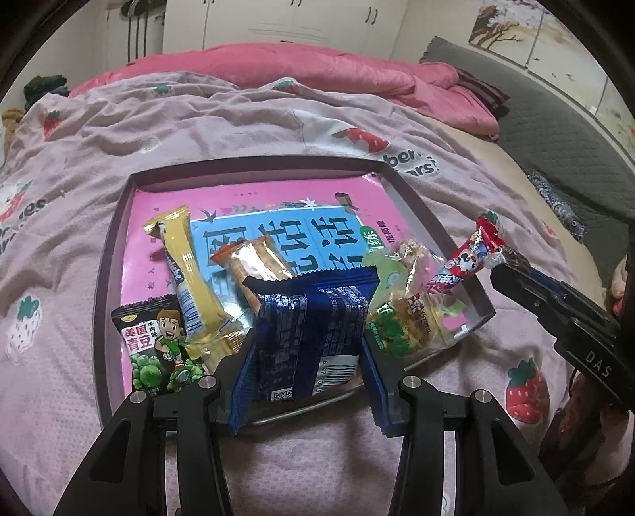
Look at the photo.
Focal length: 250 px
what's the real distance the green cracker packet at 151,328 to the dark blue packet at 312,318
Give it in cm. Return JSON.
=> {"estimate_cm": 9.4}
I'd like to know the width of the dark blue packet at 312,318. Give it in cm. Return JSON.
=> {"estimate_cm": 4.8}
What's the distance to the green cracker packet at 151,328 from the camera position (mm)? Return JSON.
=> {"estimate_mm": 115}
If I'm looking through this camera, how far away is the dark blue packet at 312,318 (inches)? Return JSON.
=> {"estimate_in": 4.0}
